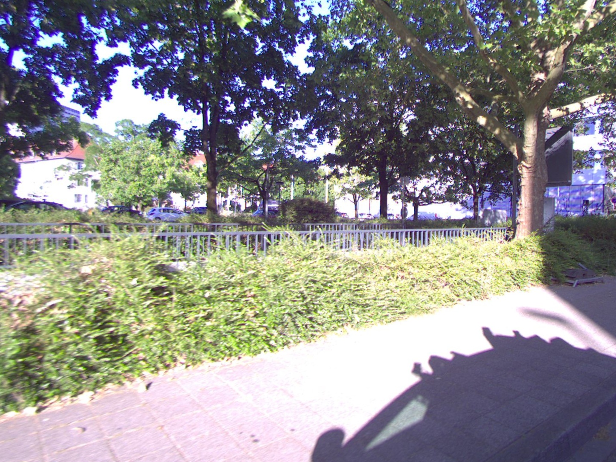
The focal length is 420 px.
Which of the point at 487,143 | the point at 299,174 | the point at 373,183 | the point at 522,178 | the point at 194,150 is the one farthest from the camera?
the point at 373,183

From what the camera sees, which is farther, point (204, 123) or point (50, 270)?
point (204, 123)

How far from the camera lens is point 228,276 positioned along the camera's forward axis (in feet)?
16.0

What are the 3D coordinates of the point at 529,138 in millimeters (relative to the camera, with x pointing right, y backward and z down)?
(4723, -8652, -1903)

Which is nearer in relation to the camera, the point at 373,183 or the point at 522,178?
the point at 522,178

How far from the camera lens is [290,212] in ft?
46.4

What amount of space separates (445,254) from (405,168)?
639 inches

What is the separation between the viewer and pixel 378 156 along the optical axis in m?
20.7

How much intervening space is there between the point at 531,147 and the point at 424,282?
4.52 meters

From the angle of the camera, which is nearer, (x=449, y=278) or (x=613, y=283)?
(x=449, y=278)

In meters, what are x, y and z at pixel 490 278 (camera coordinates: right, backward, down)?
(2.90, -6.56, 0.72)

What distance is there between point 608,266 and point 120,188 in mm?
54600

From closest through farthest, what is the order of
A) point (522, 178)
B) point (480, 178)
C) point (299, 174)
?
point (522, 178), point (480, 178), point (299, 174)

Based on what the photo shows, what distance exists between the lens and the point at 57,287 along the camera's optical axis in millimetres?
3501

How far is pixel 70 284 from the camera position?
3.86 metres

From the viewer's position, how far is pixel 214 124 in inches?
639

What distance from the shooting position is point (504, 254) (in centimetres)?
788

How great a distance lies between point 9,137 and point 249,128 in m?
13.0

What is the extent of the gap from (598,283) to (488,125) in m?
4.05

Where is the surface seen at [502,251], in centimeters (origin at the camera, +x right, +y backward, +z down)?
(387, -814, 39)

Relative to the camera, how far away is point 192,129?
18009 millimetres

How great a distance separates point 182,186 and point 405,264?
40260mm

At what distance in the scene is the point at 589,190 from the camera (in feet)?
151
